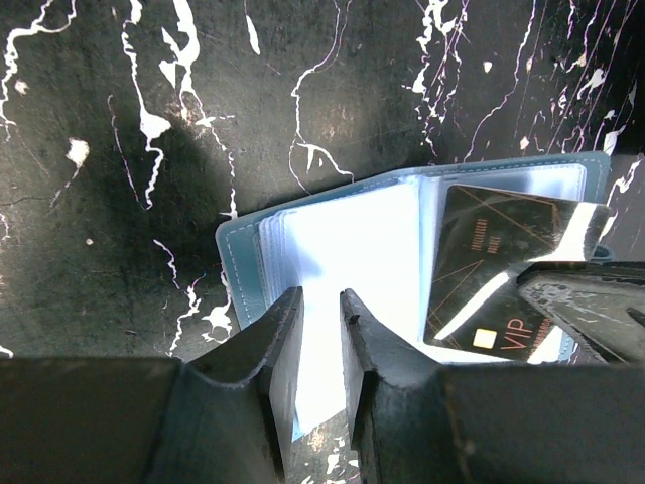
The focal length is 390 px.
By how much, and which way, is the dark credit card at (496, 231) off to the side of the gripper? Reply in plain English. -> To line the gripper up with the dark credit card at (496, 231), it needs to move 68 millimetres to the right.
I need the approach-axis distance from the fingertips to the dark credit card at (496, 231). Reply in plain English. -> Moving straight along its axis, the tool tip reaches the level of the dark credit card at (496, 231) after 20 millimetres.
